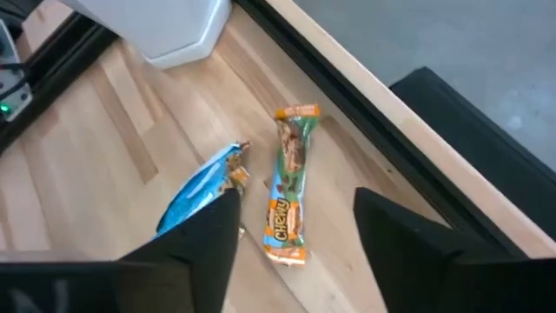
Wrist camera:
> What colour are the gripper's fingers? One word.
Black
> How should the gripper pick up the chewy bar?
Close the fingers gently across the narrow width of the bar near its middle, so it isn't crushed.
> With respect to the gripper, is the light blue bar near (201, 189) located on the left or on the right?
left
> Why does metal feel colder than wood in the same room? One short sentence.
Metal conducts heat away from your skin faster than wood does.
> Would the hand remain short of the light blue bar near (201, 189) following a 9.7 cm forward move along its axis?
yep
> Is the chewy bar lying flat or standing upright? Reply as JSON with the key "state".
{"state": "lying flat"}
